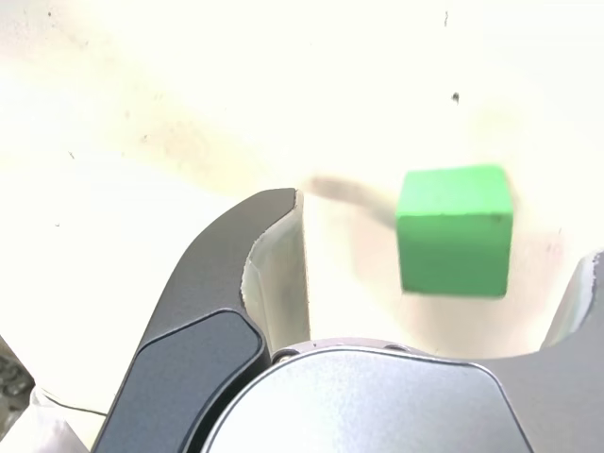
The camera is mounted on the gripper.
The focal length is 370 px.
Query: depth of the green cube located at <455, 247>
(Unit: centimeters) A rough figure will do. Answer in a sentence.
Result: The green cube located at <455, 247> appears at a camera distance of 14 cm.
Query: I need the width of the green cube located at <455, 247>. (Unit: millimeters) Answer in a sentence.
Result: The green cube located at <455, 247> is approximately 41 mm in width.
